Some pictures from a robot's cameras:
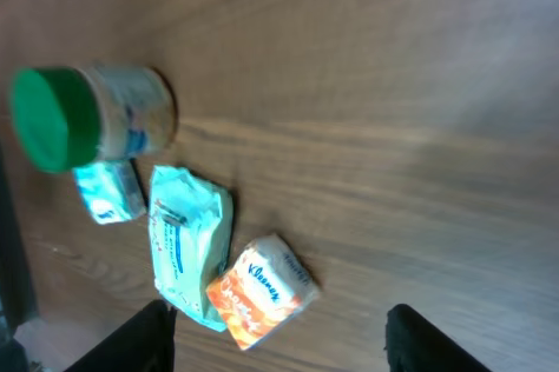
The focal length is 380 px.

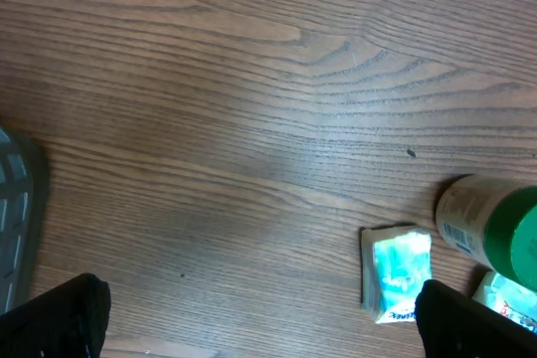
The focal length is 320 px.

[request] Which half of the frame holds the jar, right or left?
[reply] Right.
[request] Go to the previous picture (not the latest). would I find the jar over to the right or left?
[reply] Left.
